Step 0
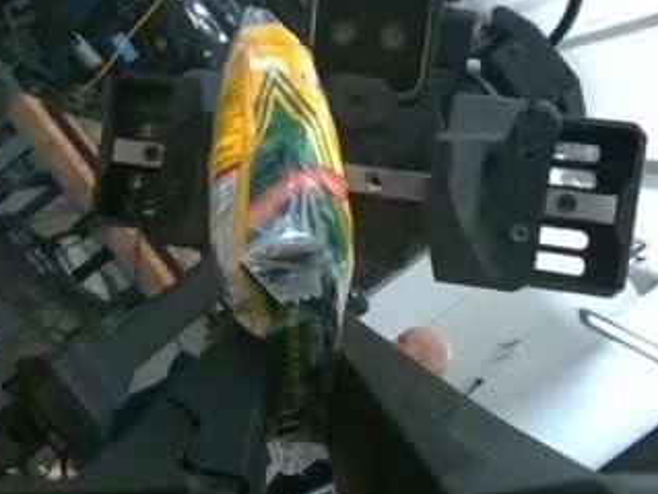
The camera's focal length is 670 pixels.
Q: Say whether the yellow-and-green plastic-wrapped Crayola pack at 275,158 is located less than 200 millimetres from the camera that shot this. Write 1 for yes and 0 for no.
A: 1
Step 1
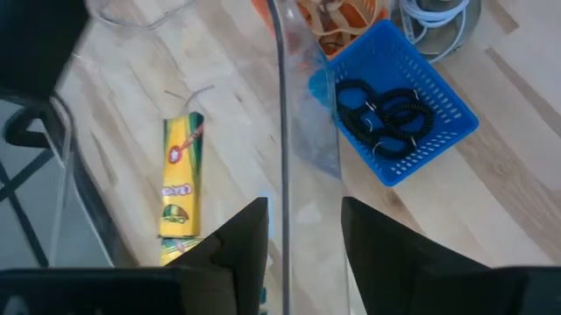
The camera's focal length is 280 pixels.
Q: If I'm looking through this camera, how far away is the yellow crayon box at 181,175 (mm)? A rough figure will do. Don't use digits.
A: two hundred twenty-four millimetres
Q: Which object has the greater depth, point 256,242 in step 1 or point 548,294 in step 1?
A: point 256,242 in step 1
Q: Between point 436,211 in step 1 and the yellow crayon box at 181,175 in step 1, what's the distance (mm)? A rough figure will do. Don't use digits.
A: two hundred ninety-nine millimetres
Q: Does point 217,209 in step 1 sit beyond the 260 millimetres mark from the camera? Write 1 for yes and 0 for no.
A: 1
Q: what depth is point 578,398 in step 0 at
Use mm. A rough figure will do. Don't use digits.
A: four thousand four hundred forty-nine millimetres
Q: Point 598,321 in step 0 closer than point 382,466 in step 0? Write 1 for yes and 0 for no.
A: 0
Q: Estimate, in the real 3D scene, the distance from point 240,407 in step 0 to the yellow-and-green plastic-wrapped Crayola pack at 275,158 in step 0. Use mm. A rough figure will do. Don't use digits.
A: forty-one millimetres
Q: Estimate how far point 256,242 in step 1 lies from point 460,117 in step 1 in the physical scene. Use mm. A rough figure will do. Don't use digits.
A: three hundred four millimetres
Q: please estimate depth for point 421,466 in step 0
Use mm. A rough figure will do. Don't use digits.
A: sixty-six millimetres
